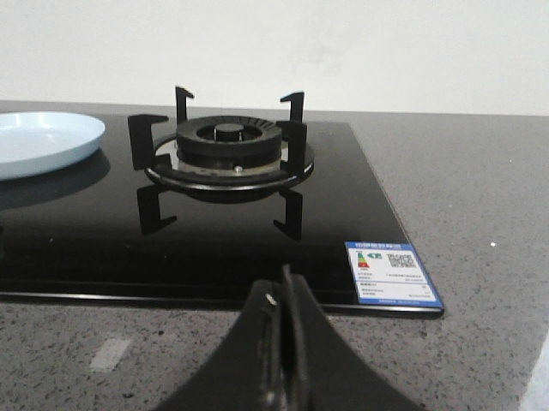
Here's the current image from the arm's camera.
if the hand moves 9.8 centimeters straight ahead, does it still fall short of the energy label at [392, 273] Yes
Before grasping the energy label at [392, 273], should you move the gripper right? Yes
